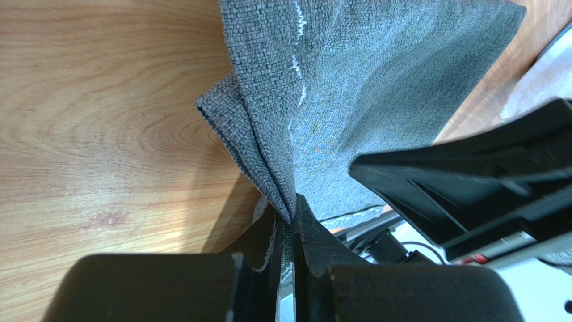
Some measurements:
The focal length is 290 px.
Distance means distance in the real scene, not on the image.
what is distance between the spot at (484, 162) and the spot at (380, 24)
9.5 cm.

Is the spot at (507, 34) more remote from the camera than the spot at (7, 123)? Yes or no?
Yes.

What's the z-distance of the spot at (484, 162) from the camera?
16.0 cm.

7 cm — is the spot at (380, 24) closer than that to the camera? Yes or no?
No.

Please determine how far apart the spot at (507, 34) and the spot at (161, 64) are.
24.4 cm.

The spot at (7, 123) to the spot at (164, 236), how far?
10.0 cm.

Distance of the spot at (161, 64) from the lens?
9.8 cm.

